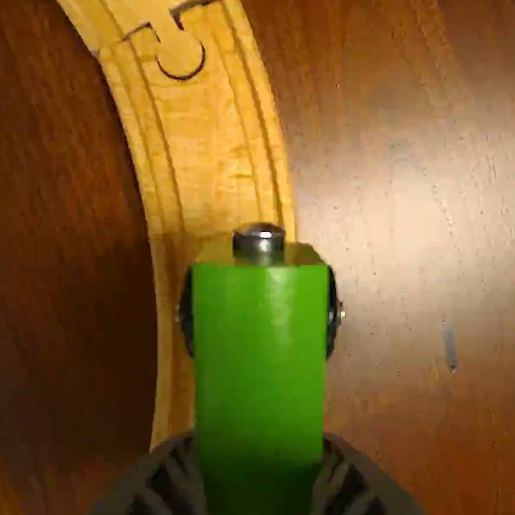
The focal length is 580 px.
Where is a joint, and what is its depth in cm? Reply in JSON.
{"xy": [181, 60], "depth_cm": 14.7}
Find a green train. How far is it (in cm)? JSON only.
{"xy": [259, 362], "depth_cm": 9.7}
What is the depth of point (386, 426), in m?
0.177
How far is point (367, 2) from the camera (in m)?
0.159
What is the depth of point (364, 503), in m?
0.090
